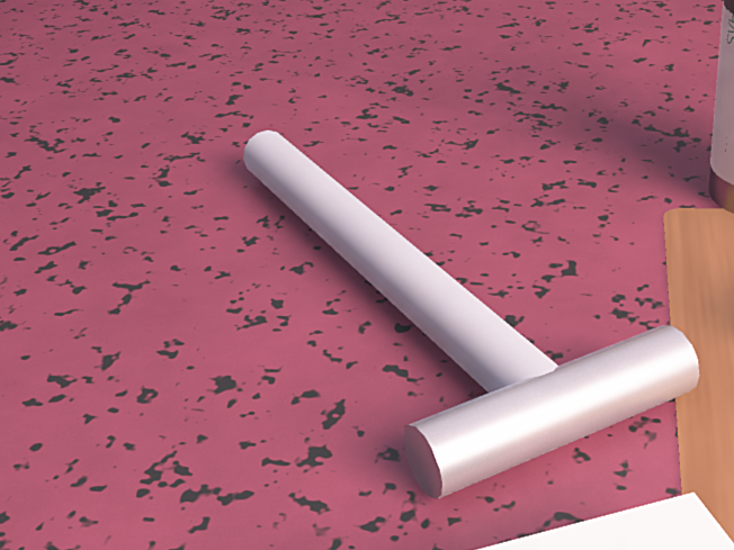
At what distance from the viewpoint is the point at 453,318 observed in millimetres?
472

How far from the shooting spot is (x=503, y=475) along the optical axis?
0.43 metres

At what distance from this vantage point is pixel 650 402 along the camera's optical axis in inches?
17.25

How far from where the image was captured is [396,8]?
86.5cm

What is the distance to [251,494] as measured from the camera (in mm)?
429

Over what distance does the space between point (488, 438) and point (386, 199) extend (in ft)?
0.74

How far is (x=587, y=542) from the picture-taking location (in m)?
0.35

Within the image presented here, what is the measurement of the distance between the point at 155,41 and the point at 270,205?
0.27 metres

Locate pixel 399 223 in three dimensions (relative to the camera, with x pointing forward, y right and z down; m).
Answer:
(0.591, 0.016, -0.025)

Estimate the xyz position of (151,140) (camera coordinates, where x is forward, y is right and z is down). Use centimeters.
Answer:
(69.7, -12.2, -7.7)

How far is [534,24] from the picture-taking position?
819 millimetres

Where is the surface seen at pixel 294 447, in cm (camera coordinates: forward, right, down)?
(44.9, -2.7, 6.3)

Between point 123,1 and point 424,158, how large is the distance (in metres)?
0.37

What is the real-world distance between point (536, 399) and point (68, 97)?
0.45m

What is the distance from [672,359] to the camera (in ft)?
1.44

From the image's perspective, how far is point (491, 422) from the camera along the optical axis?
0.41 m

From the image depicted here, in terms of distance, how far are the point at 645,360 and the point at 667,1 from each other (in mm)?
473
